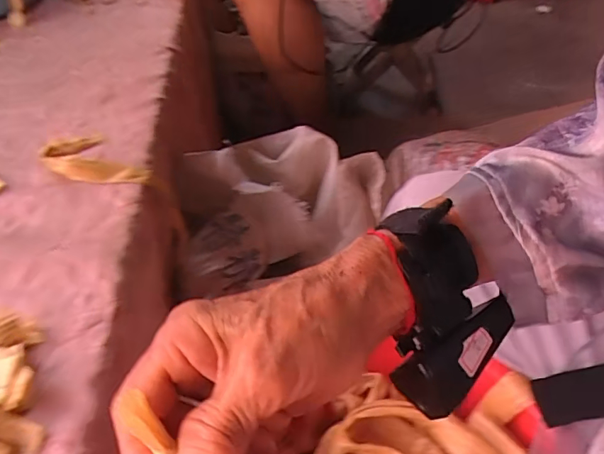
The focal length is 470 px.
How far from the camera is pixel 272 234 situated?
2.055 feet

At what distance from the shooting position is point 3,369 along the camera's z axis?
0.301m

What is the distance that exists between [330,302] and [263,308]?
0.088 feet

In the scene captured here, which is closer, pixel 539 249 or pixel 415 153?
pixel 539 249

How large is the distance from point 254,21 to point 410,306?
728 millimetres

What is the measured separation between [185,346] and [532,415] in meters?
0.317

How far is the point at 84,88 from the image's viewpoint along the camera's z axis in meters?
0.587

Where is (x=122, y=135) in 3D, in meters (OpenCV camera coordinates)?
(-0.198, -0.101, 0.518)

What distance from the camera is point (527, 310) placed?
0.263 m

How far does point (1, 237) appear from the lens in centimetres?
41.2

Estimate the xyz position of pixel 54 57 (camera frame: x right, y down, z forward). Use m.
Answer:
(-0.342, -0.234, 0.649)

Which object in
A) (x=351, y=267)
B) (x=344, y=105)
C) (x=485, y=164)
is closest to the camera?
(x=351, y=267)

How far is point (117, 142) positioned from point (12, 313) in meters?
0.233

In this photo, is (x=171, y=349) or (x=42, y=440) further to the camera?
(x=42, y=440)

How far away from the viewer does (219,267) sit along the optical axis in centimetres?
56.5

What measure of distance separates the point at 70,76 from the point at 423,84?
36.54 inches

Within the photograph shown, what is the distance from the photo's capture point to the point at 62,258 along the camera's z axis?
1.271 ft

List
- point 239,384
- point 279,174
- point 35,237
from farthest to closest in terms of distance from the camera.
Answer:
point 279,174 → point 35,237 → point 239,384

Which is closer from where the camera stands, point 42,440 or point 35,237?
point 42,440

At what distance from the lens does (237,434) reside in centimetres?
16.9

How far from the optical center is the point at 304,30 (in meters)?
0.823

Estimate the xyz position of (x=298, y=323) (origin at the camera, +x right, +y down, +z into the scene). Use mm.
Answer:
(-1, 37, 182)

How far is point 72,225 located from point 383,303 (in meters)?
0.322
